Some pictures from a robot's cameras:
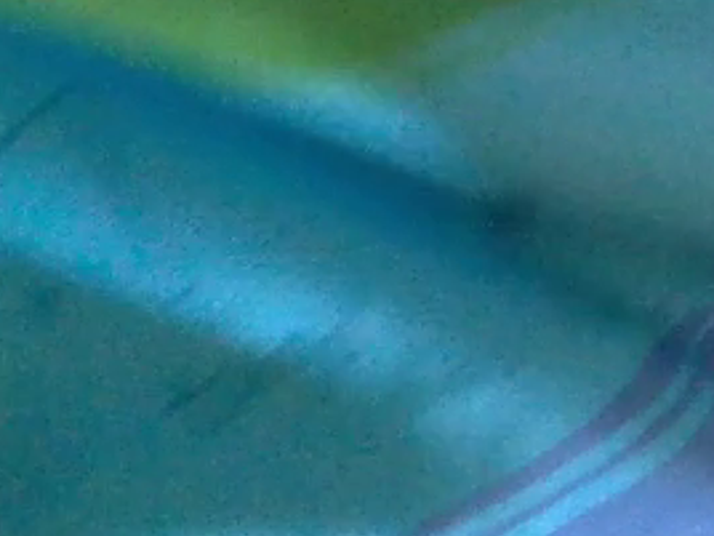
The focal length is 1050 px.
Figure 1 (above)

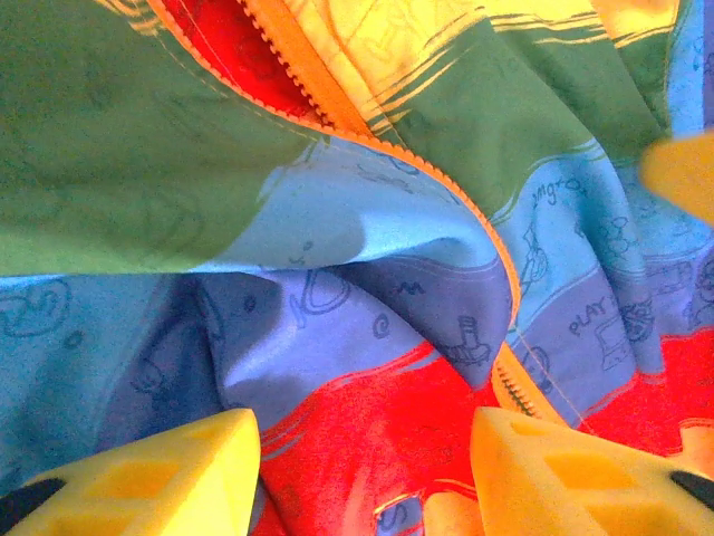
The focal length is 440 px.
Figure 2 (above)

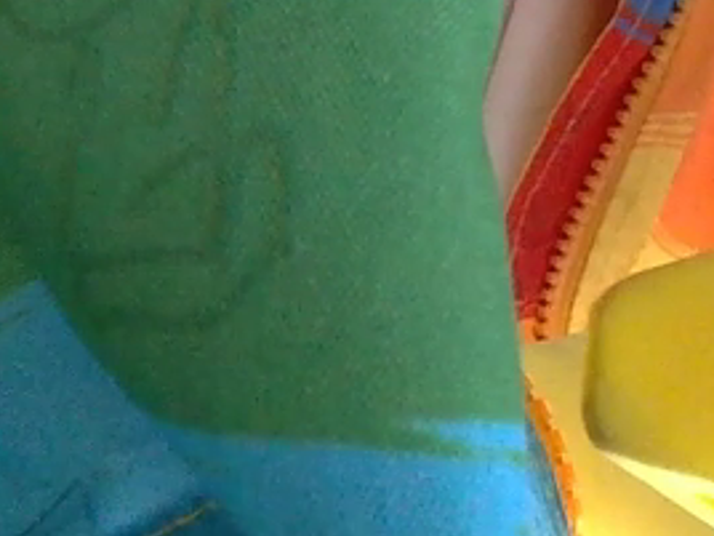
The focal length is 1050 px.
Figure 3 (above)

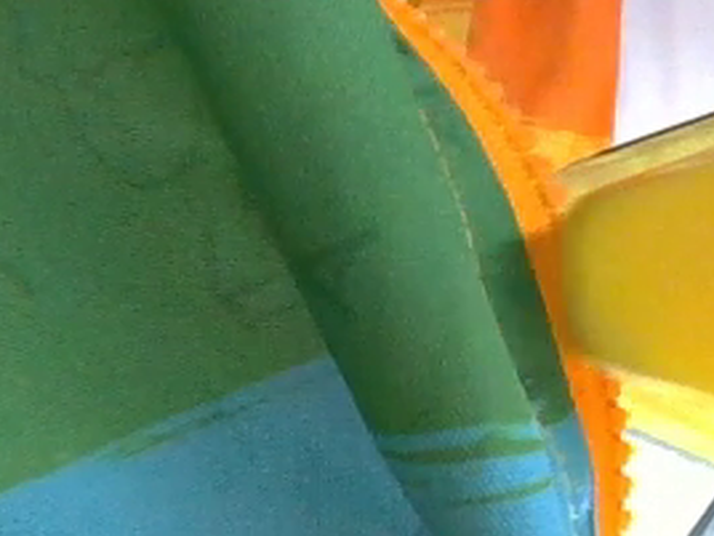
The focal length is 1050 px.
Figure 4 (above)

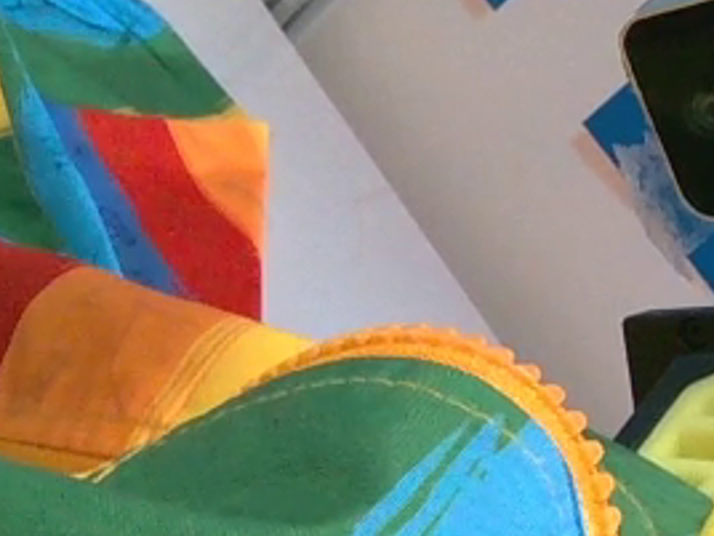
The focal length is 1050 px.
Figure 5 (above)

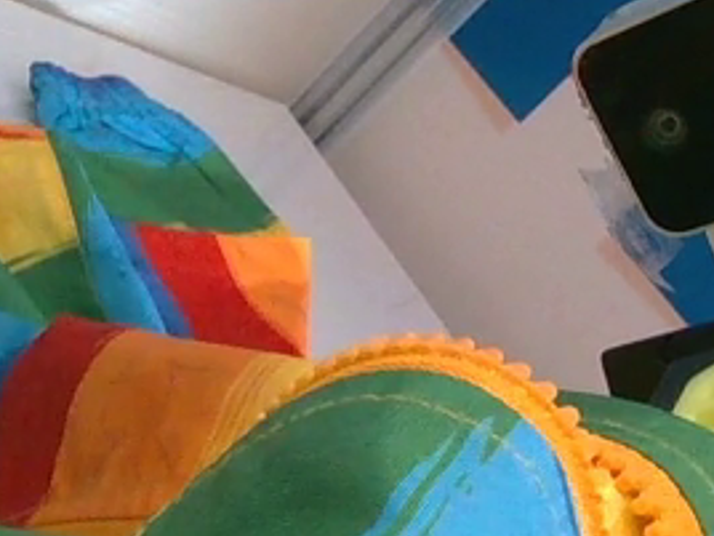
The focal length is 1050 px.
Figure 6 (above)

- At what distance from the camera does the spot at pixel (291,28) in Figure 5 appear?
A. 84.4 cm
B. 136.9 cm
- A.
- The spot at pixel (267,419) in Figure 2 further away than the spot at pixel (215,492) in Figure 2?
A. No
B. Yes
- B.
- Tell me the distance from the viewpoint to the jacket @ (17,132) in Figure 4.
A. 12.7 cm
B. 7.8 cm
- B.
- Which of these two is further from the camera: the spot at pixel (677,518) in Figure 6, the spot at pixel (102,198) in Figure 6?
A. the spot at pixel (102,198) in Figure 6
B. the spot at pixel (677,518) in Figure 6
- A.
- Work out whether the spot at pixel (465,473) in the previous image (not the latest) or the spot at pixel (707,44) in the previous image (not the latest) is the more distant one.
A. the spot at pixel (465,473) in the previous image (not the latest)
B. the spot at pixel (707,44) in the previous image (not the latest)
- B.
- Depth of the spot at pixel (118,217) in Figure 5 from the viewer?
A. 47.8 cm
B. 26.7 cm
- A.
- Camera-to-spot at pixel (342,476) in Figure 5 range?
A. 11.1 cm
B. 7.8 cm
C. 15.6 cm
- B.
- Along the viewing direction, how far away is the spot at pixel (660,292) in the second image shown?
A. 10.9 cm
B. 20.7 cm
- B.
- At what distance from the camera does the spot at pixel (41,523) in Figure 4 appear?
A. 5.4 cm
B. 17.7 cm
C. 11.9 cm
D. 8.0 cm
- D.
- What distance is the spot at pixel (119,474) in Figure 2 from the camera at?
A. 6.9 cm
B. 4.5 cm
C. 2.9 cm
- A.
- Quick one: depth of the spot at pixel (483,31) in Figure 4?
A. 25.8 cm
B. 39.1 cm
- A.
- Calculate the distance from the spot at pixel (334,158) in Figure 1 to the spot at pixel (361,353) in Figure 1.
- 1.4 cm.
